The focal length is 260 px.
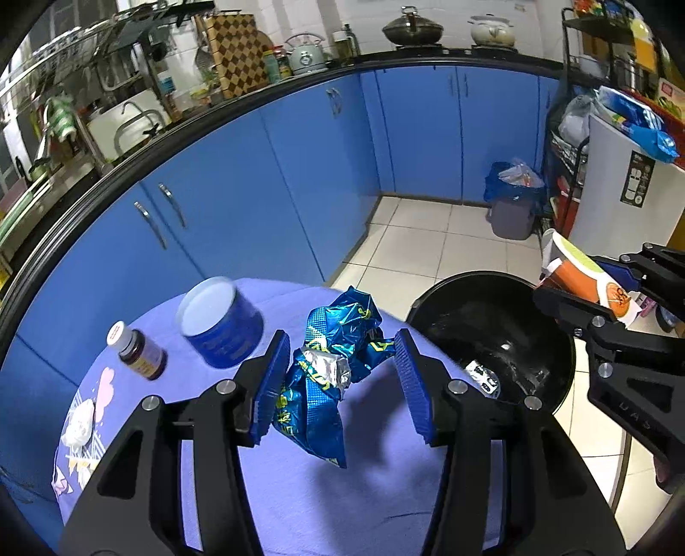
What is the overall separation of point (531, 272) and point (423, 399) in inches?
43.79

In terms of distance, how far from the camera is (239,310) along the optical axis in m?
0.21

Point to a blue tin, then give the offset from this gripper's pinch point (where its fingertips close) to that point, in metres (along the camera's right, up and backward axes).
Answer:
(221, 329), offset (-0.099, -0.010, -0.070)

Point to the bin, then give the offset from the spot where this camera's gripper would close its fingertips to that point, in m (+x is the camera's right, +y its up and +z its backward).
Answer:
[433, 295], offset (0.115, 0.009, -0.185)

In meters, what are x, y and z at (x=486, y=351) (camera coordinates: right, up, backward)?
(0.264, -0.139, -0.416)

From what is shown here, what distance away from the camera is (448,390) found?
0.241 ft

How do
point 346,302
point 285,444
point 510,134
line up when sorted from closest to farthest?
point 346,302, point 285,444, point 510,134

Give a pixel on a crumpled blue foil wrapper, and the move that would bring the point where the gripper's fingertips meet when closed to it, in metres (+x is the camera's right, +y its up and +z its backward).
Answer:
(323,381), offset (-0.007, -0.007, 0.032)

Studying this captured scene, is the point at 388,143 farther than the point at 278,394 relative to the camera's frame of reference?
Yes

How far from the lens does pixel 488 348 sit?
1.336ft

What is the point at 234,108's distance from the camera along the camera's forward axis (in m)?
0.50

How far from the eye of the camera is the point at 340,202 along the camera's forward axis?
1.02m

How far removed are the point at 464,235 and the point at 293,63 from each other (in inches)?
48.61

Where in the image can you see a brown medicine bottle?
(139, 353)

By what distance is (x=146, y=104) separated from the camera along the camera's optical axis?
59.3 cm

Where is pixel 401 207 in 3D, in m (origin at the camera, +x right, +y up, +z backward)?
(0.324, 0.365, -1.366)

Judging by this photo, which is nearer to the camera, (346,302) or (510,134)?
(346,302)

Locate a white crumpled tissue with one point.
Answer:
(79, 424)

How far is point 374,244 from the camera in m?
1.21

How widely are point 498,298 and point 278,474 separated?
0.34 m

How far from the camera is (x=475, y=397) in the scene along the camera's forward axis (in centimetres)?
6.8

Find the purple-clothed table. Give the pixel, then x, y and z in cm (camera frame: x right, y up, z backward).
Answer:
[300, 492], at (-2.9, -15.2, -13.6)

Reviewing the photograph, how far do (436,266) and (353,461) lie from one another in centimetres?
97.9
